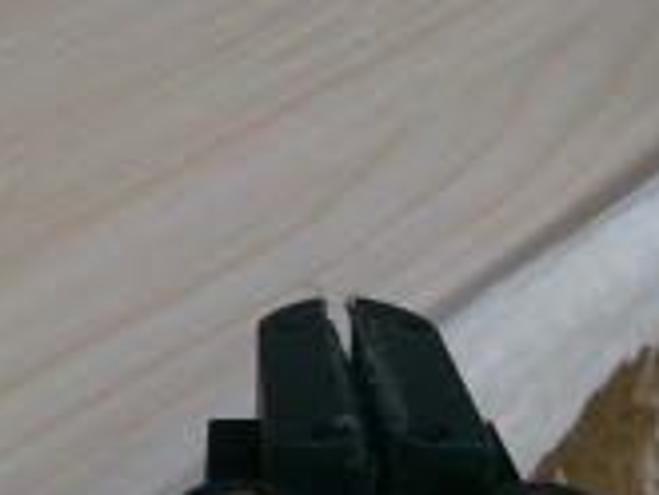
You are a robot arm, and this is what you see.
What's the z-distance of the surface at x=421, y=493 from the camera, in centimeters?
7.9 centimeters.
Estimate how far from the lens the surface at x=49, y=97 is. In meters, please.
0.257 meters.
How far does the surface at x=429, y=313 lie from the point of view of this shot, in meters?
0.214 meters.
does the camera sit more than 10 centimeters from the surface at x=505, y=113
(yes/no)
Yes.
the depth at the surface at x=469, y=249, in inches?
9.0 inches.
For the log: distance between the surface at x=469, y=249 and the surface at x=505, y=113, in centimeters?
5.5 centimeters.
